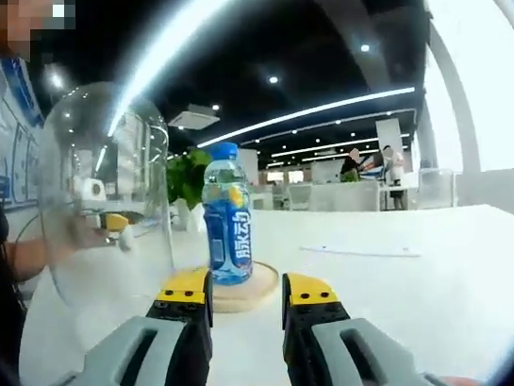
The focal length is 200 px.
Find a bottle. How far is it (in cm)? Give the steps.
Pixel: (226, 205)
Edge pixels: (205, 216), (249, 211)
Apparent span = √((249 - 205)² + (216 - 211)²) = 44 px
Actual span ≈ 6.2 cm
Distance from the camera = focal length × actual span / apparent span = 200 × 6.2 / 44 = 28.2 cm
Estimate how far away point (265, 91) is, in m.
3.48
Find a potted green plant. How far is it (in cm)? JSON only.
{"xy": [185, 169], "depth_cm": 66.2}
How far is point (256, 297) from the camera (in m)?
0.22
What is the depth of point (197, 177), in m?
0.66
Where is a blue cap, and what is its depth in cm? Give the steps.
Pixel: (226, 150)
Edge pixels: (210, 152), (237, 150)
Apparent span = √((237 - 210)² + (152 - 150)²) = 27 px
Actual span ≈ 3.9 cm
Distance from the camera = focal length × actual span / apparent span = 200 × 3.9 / 27 = 28.9 cm
